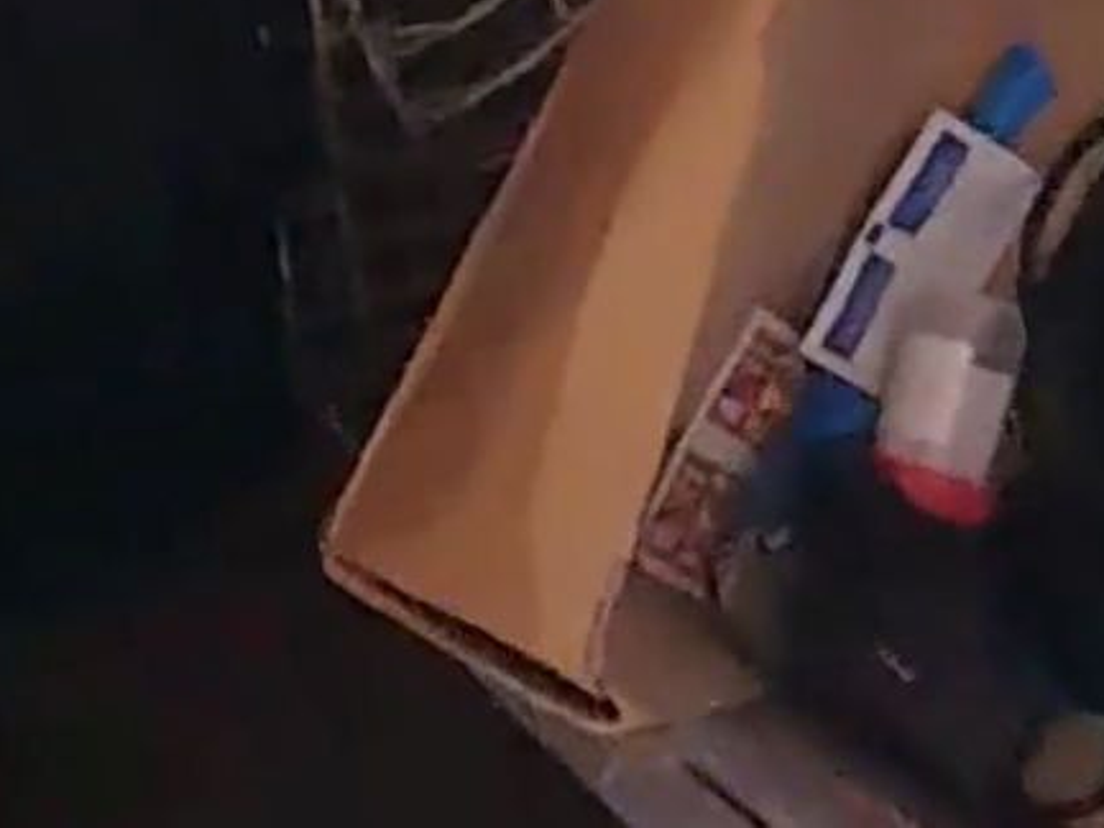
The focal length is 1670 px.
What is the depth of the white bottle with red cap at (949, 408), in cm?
52.1
